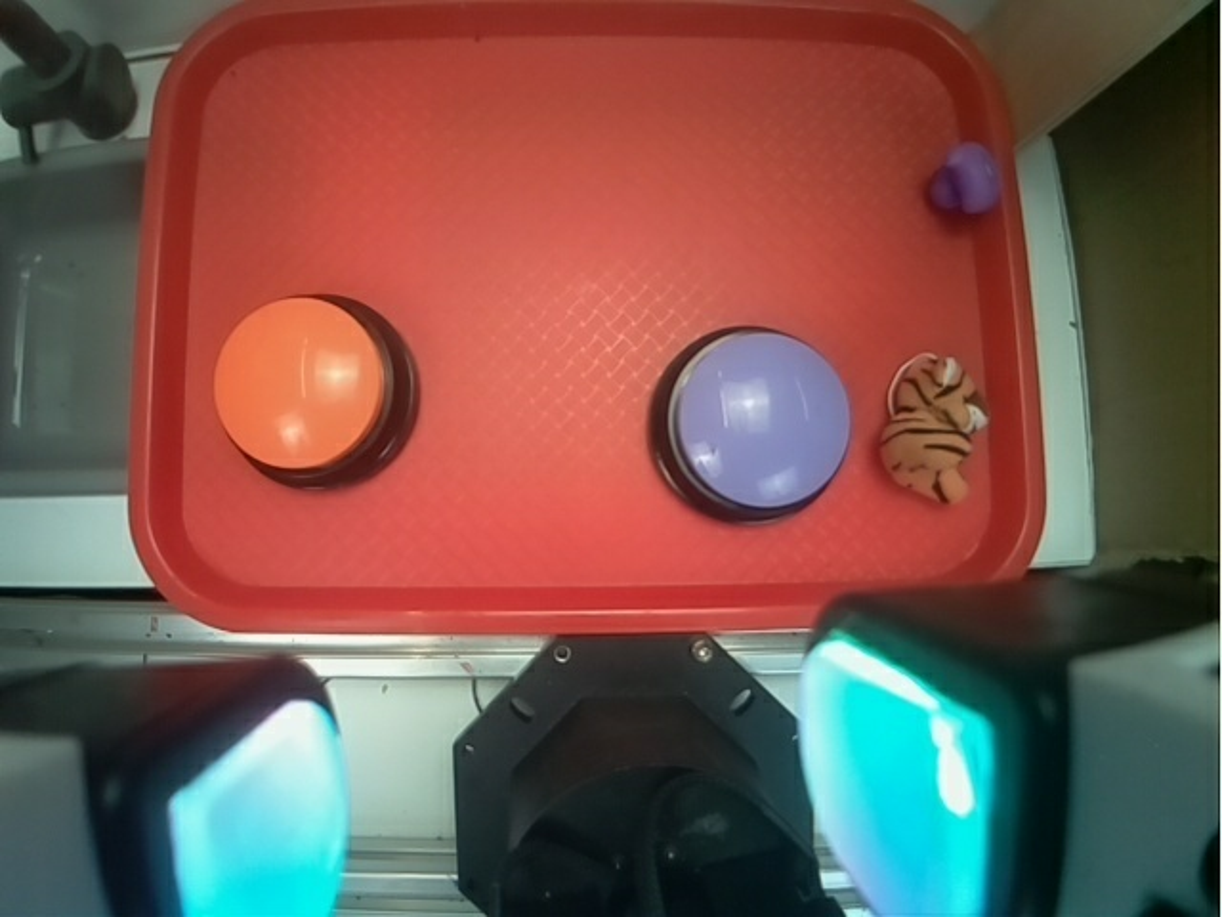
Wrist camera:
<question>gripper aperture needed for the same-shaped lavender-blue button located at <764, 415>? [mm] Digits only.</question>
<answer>80</answer>
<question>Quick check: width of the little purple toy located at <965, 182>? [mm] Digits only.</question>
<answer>30</answer>
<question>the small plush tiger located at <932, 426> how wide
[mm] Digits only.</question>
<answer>39</answer>
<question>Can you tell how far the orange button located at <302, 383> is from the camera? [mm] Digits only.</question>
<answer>248</answer>
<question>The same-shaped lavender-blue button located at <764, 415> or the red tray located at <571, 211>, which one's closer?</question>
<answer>same-shaped lavender-blue button</answer>
